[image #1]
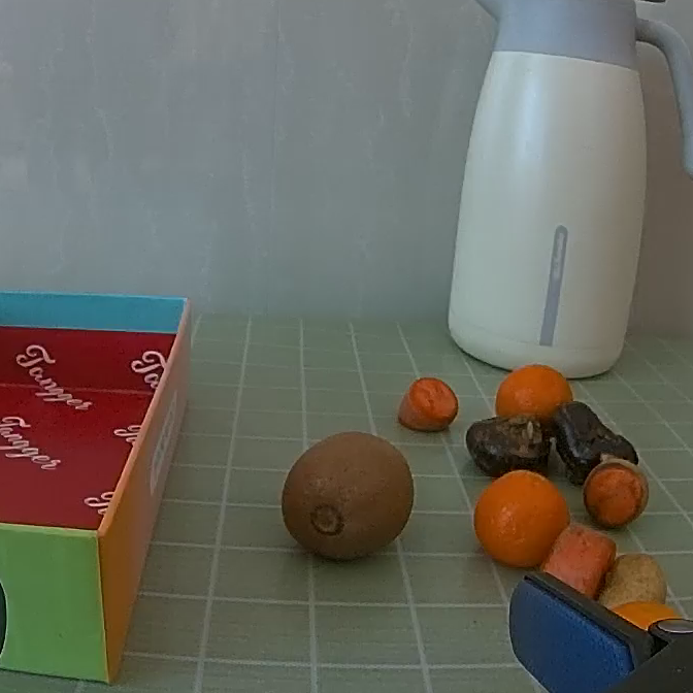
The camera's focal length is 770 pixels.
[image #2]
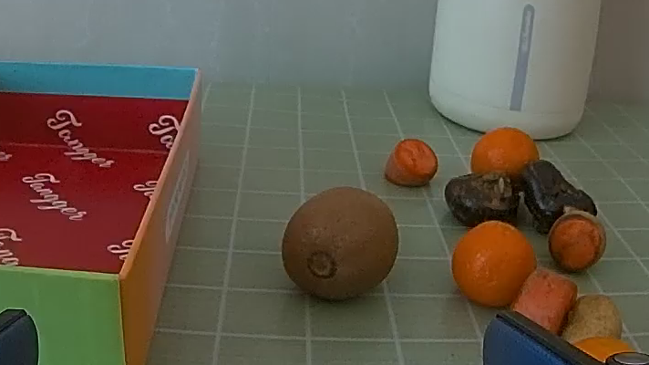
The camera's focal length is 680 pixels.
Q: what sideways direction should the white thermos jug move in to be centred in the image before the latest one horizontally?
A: Left.
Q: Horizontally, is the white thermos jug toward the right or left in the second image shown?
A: Right.
